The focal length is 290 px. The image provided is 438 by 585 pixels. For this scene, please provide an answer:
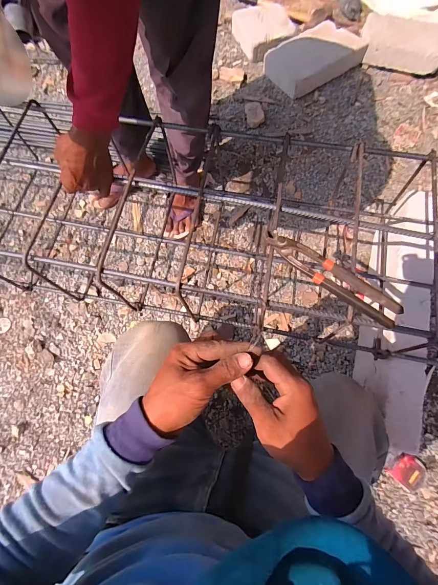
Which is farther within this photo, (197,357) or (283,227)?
(283,227)

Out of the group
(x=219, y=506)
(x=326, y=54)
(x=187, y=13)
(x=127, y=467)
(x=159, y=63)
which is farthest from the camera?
(x=326, y=54)

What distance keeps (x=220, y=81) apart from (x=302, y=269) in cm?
103.3

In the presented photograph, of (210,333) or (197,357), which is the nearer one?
(197,357)

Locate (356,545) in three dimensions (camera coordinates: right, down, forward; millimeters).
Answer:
(78, 144, 167)

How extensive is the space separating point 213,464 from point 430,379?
64.8 cm

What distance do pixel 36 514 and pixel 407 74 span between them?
1.580 m

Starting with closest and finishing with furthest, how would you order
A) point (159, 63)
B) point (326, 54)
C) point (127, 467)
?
point (127, 467) → point (159, 63) → point (326, 54)

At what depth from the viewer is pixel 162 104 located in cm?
67.8

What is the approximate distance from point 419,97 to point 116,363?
53.71 inches

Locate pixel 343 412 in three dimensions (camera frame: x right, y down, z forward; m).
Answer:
(0.212, 0.203, 0.498)

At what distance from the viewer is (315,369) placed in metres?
0.786

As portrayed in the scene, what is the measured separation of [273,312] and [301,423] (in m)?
0.555

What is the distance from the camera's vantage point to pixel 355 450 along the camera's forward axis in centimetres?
47.4

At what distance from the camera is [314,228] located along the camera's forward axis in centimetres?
91.5

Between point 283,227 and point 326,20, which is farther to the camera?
point 326,20

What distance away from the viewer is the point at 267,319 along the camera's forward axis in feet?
2.706

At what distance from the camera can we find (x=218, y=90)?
110.4cm

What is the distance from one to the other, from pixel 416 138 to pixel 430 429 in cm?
92.5

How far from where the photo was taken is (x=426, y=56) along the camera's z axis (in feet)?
3.426

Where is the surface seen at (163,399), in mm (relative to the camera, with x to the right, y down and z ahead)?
(-53, 103, 281)

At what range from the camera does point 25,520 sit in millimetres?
260

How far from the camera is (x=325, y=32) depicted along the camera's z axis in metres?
1.071
